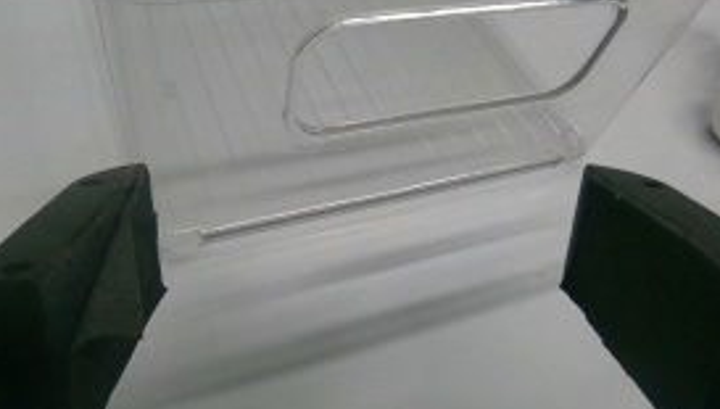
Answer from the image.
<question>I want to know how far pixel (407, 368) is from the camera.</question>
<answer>145 millimetres</answer>
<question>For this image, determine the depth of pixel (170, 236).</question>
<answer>151 millimetres</answer>
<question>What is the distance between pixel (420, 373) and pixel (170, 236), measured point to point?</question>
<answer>75 millimetres</answer>
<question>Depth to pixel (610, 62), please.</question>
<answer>161 millimetres</answer>
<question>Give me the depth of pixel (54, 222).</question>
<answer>78 millimetres</answer>
